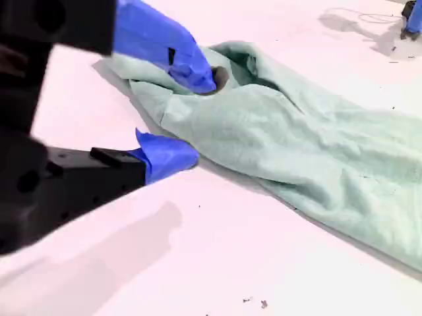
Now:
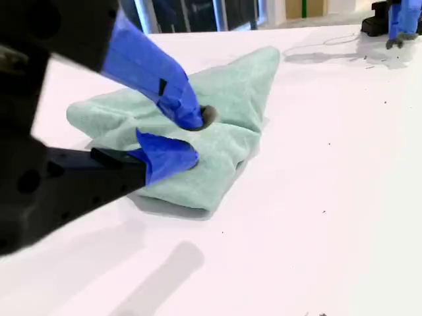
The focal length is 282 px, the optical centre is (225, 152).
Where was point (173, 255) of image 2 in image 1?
[156, 211]
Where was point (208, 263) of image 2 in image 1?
[185, 224]
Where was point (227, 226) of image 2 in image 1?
[210, 196]
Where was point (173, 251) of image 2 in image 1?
[157, 207]
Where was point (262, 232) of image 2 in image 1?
[239, 207]
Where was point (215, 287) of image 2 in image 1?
[187, 246]
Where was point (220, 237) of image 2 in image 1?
[201, 204]
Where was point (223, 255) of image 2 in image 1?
[200, 221]
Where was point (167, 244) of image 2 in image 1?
[152, 200]
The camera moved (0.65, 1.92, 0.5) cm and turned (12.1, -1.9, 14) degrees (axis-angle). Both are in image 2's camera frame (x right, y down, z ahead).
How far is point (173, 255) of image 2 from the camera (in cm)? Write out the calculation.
Same point in image 1: (156, 211)
Lens distortion: too large to triangulate
Depth ~ 14.1 cm
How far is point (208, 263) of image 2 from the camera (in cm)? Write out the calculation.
Same point in image 1: (185, 224)
Lens distortion: too large to triangulate
Depth ~ 13.5 cm
